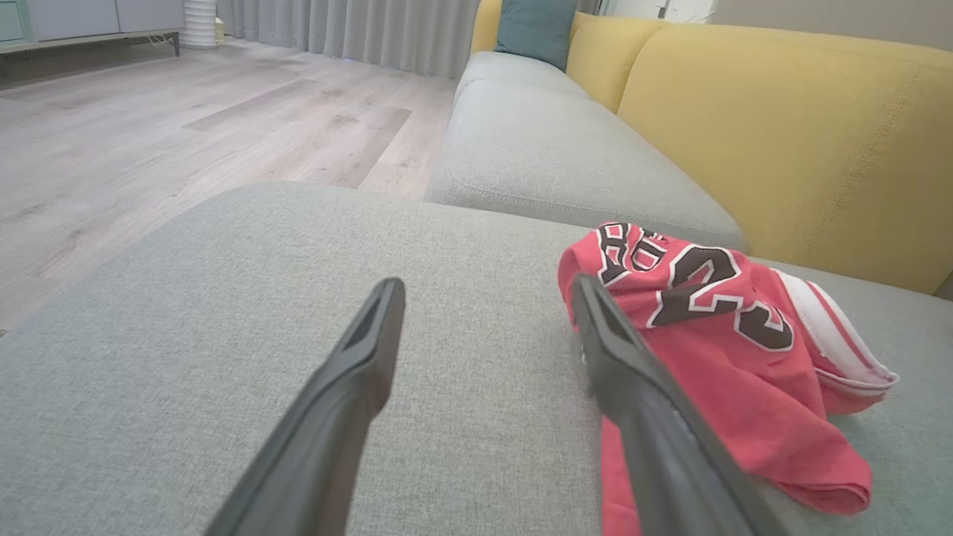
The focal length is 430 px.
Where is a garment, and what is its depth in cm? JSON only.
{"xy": [750, 335], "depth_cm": 23.0}
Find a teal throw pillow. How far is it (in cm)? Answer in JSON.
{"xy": [538, 10], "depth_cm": 252.1}
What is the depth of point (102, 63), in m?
2.06
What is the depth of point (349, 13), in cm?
333.5
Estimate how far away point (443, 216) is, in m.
0.47
